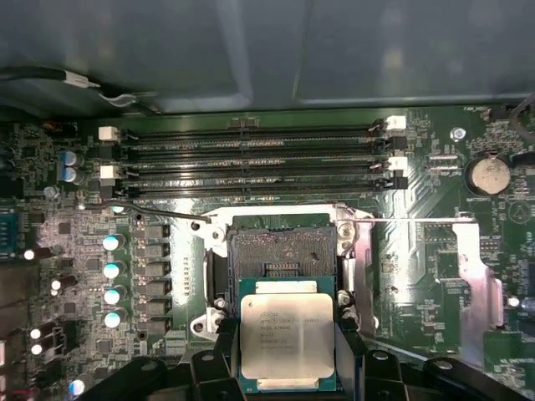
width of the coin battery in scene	2.3 centimetres.
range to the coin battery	17.5 centimetres.
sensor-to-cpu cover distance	17.2 centimetres.
